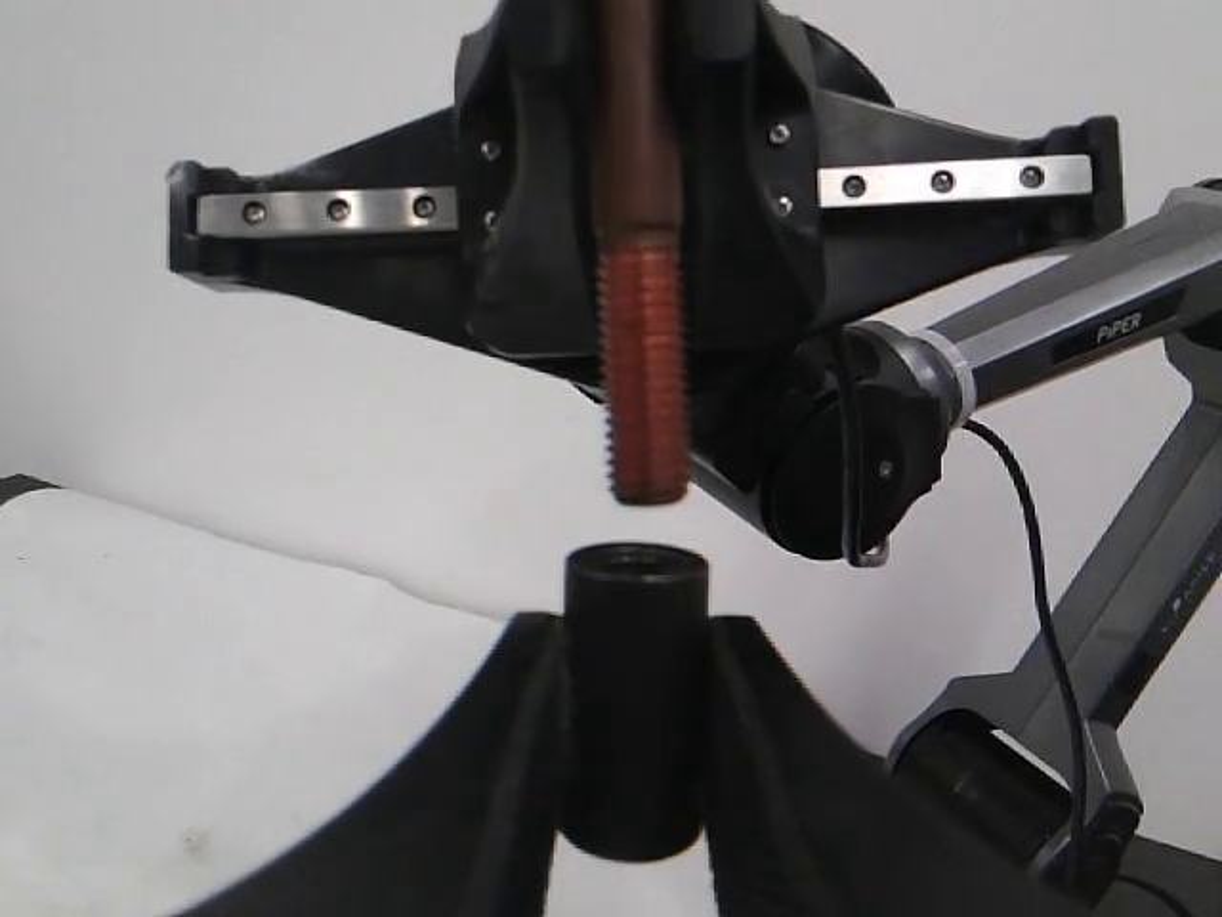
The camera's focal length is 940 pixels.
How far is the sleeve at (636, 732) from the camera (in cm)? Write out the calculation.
Real span ≈ 3.5 cm
Opposite edges: (636, 545), (636, 862)
Span in pixels = 862 - 545 = 317 px
Distance = focal length · real span / span in pixels = 940 · 3.5 / 317 = 10.4 cm
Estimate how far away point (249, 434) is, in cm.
74.2
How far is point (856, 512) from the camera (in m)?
0.265
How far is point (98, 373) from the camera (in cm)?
73.8
